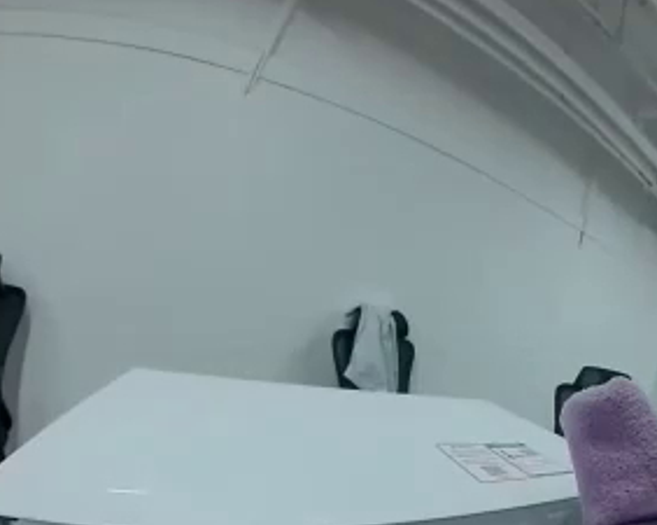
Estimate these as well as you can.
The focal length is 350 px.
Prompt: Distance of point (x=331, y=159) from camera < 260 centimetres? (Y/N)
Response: Y

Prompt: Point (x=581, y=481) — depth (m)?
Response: 0.104 metres.

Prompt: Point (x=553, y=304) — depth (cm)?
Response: Around 225.3 centimetres.

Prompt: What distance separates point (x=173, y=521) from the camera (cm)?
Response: 12.9 centimetres from the camera.

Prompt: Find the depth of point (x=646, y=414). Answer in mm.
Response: 89 millimetres from the camera.

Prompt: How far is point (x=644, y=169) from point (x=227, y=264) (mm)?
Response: Straight line: 2923 millimetres.

